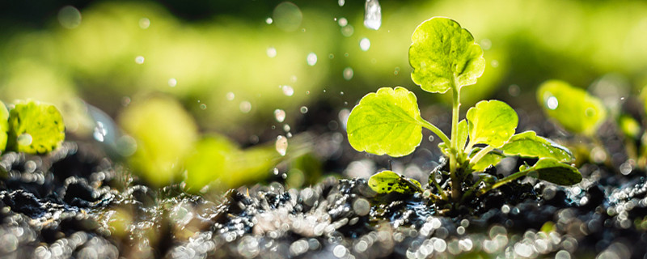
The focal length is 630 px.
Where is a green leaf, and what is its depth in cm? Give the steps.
Location: (444, 56)
Edges: (414, 31), (475, 82)
Apparent size = √((475 - 414)² + (82 - 31)²) = 80 px
Real size ≈ 2.1 cm
Depth = focal length × real size / apparent size = 630 × 2.1 / 80 = 16.5 cm
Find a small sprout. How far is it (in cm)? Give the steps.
Location: (481, 121)
Edges: (362, 99), (573, 158)
Apparent size = √((573 - 362)² + (158 - 99)²) = 219 px
Real size ≈ 5.8 cm
Depth = focal length × real size / apparent size = 630 × 5.8 / 219 = 16.7 cm
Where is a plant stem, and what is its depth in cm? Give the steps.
Location: (454, 143)
Edges: (454, 77), (454, 200)
Apparent size = 200 - 77 = 123 px
Real size ≈ 3.3 cm
Depth = focal length × real size / apparent size = 630 × 3.3 / 123 = 16.9 cm
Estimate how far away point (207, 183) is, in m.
0.183
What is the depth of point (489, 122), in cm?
16.4
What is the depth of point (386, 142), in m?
0.170
